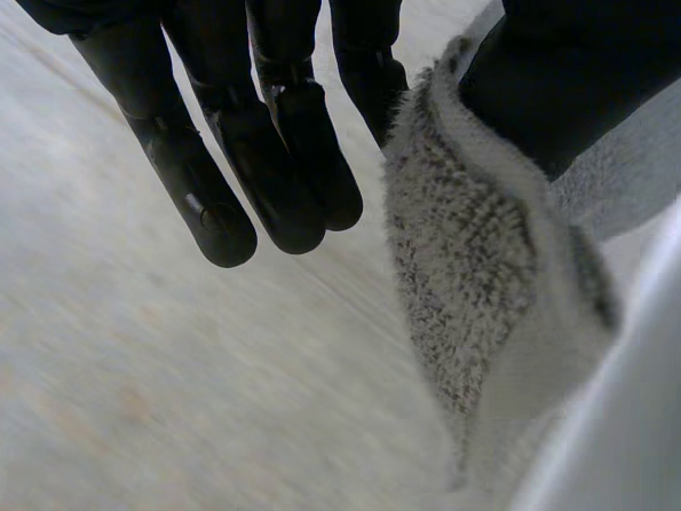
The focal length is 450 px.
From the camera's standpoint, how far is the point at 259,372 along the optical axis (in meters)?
0.514

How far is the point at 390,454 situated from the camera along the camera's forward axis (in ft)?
1.646

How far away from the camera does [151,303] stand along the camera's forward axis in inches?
20.74

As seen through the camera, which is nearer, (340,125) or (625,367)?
(625,367)

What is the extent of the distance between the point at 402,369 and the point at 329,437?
114mm

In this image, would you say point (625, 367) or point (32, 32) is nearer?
point (625, 367)

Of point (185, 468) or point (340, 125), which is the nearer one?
point (185, 468)

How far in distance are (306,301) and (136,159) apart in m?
0.286

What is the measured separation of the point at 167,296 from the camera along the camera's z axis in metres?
0.531

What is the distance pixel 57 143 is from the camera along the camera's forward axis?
0.576m

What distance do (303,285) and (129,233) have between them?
0.222 metres

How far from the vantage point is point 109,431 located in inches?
18.88

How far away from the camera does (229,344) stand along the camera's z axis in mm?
521

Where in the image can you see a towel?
[473, 267]

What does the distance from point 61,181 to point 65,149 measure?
0.045 metres

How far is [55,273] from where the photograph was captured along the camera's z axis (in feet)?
1.724

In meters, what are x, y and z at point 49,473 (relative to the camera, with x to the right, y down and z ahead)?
(-0.299, 0.225, 0.462)

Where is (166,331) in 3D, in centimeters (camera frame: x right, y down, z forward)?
(-20.0, 8.8, 51.8)
